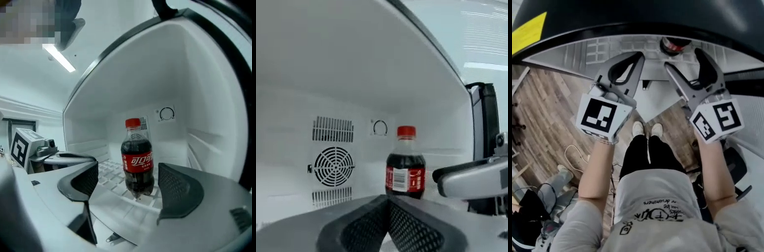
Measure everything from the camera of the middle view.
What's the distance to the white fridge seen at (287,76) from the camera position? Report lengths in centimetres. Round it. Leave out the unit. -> 14
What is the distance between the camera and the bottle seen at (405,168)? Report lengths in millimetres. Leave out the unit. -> 166
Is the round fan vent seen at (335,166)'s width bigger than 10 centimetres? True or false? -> False
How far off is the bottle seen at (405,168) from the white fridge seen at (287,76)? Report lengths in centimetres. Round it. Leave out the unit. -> 22
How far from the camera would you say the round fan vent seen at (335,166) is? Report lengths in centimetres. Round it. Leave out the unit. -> 24
